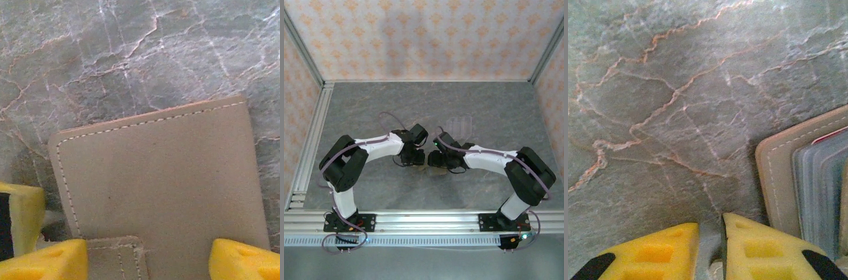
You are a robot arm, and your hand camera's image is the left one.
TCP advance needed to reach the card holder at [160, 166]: 0.012m
